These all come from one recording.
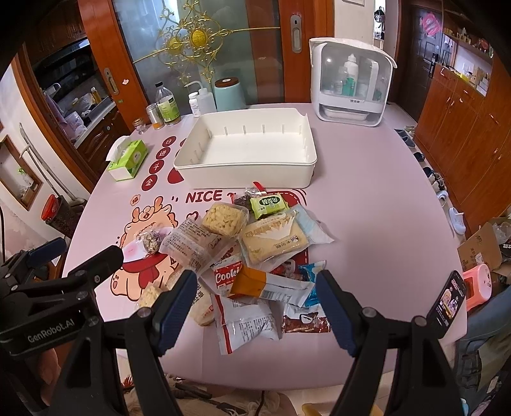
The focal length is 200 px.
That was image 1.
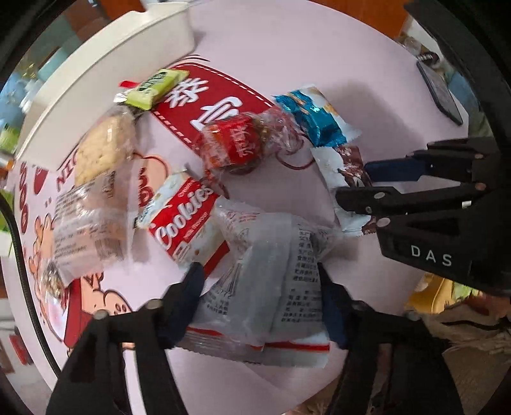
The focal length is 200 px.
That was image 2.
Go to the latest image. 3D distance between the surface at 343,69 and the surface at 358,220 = 8.4 inches
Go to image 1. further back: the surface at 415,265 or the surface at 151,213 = the surface at 151,213
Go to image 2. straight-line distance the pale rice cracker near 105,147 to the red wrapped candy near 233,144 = 4.8 inches
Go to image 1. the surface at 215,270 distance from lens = 13.3 inches
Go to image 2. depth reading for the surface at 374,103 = 7.0 inches
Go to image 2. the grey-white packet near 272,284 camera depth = 3.2 inches
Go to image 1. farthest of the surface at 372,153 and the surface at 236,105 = the surface at 236,105
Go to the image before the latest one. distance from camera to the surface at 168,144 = 24.0 inches
